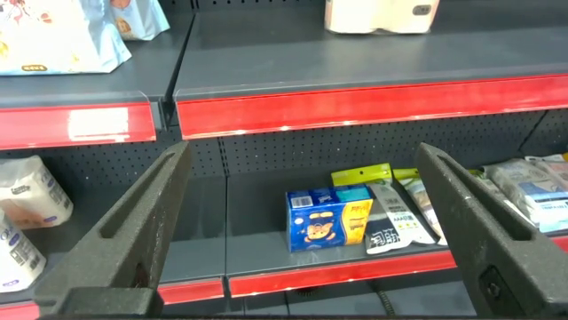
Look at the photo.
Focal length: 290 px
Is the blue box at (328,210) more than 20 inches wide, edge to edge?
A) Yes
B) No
B) No
